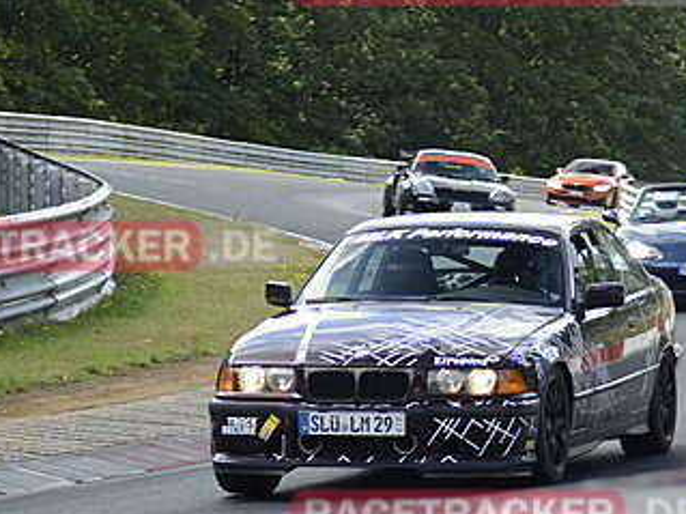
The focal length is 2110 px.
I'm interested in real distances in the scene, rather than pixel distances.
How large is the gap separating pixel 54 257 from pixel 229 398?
1080 cm

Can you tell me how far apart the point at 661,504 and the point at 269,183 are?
5235 cm

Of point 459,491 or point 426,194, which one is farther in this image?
point 426,194

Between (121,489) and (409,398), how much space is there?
205 centimetres

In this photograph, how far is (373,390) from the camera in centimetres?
1106

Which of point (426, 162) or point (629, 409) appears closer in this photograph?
point (629, 409)

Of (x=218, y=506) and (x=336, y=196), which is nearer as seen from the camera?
(x=218, y=506)

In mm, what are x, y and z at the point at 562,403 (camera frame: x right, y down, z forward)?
(1207, 806, 11561)

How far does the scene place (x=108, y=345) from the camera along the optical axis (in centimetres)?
2011

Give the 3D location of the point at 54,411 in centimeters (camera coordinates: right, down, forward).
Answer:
(-215, 116, 1599)

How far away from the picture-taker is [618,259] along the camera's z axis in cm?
1341

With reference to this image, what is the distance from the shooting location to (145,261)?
3020cm

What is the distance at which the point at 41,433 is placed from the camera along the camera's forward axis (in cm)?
1463

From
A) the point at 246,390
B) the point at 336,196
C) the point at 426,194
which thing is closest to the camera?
the point at 246,390

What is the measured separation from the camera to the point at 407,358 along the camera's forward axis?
11069 millimetres

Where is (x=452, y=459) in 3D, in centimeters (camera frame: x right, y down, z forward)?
(57, 106, 1102)

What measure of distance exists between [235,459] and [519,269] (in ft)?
7.06

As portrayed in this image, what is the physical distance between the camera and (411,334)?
11296 millimetres

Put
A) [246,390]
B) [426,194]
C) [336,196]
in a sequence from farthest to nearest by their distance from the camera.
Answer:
[336,196], [426,194], [246,390]

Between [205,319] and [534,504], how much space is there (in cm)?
1865

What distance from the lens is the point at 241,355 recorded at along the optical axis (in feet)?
37.3

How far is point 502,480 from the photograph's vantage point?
459 inches

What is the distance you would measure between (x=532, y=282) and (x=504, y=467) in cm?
163
